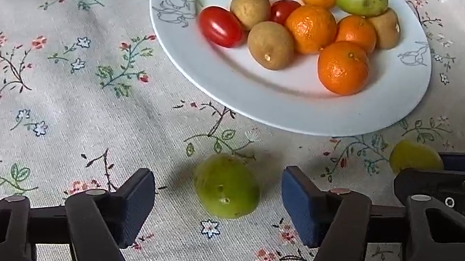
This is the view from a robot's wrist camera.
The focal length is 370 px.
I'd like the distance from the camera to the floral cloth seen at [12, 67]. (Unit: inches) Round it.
8 in
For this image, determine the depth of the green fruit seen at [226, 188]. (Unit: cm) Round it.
15 cm
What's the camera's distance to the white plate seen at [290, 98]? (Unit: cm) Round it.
21 cm
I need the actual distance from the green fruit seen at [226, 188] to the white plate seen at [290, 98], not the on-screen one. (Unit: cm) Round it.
7 cm
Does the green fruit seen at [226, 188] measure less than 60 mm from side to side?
yes
